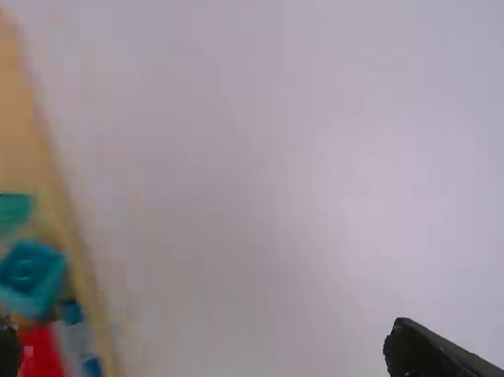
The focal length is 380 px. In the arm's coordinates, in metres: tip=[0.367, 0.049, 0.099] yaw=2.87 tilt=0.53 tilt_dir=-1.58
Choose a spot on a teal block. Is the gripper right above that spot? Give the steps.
Teal block: pixel (25, 278)
Spot straight below the gripper: (233, 272)
Error right in the image ≈ -0.112 m
Error up in the image ≈ -0.002 m
Image right, in the arm's axes = (cos(yaw), sin(yaw)) = (cos(2.87), sin(2.87)) = (-0.963, 0.268)
Image up, in the arm's axes = (-sin(yaw), cos(yaw)) = (-0.268, -0.963)
Move = error right * image right + error up * image up = -0.112 * (-0.963, 0.268) + (-0.002) * (-0.268, -0.963) = (0.108, -0.028) m
Goal = tip + move = (0.367, 0.049) + (0.108, -0.028) = (0.475, 0.021) m
Length of the move = sqrt(0.108^2 + (-0.028)^2) = 0.112 m
Lined up (within 0.02 m)? 0.112 >= 0.02, so no
